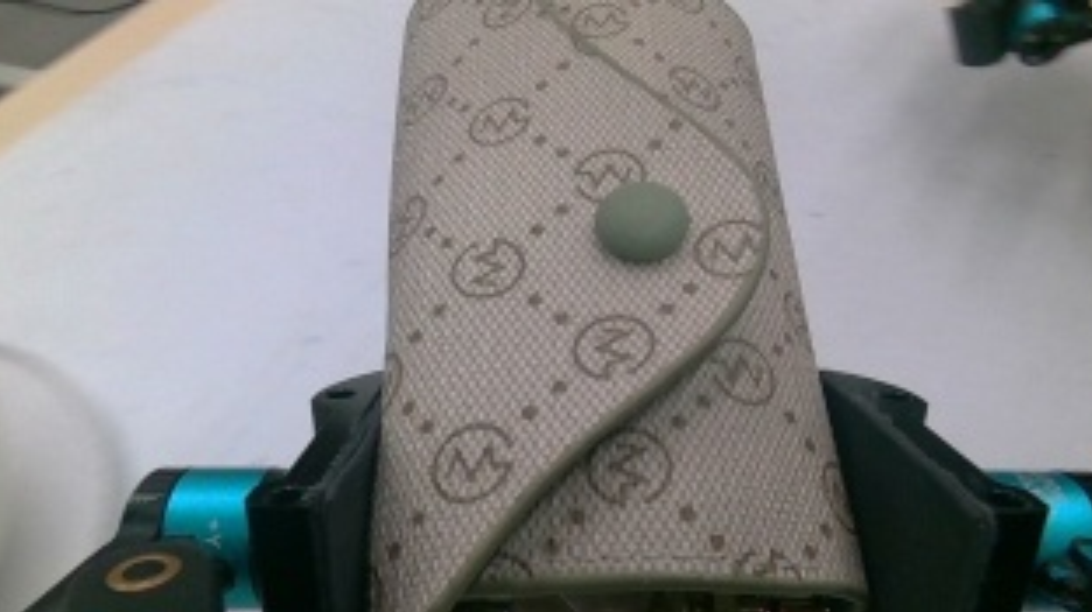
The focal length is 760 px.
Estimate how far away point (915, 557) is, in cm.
8.2
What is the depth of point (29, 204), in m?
0.308
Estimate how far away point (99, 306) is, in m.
0.273
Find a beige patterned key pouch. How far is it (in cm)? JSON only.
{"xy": [610, 480], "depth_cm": 8.7}
